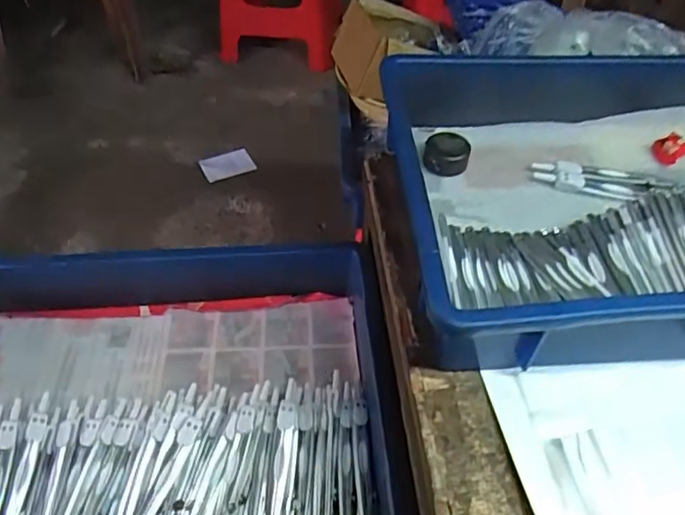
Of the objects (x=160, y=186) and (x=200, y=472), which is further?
(x=160, y=186)

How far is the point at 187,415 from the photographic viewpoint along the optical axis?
19.36 inches

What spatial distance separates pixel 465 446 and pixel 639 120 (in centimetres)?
35.3

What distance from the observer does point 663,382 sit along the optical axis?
0.367 m

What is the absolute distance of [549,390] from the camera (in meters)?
0.363

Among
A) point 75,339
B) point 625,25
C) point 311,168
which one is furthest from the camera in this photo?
point 311,168

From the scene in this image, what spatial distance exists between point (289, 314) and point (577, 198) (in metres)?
0.305

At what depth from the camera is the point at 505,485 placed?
1.081 feet

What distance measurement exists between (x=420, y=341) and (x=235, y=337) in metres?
0.265

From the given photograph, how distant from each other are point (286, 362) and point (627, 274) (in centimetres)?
32.3

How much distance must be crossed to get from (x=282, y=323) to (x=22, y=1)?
207.9 cm

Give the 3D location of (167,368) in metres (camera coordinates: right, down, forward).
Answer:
(-0.172, 0.109, 0.574)

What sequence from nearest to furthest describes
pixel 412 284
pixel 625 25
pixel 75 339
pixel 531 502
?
pixel 531 502, pixel 412 284, pixel 625 25, pixel 75 339

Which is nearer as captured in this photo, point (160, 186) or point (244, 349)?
point (244, 349)

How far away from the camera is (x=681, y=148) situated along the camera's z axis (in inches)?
19.85

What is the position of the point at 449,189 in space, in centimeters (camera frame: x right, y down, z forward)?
(8.9, -5.7, 48.4)

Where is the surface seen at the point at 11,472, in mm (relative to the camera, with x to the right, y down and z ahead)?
(-273, 177, 481)

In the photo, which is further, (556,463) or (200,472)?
(200,472)

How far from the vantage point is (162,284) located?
60.1 cm

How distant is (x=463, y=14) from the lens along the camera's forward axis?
23.91 inches

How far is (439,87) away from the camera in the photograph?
514 millimetres

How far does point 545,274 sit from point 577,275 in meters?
0.022

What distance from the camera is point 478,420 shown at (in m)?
0.354
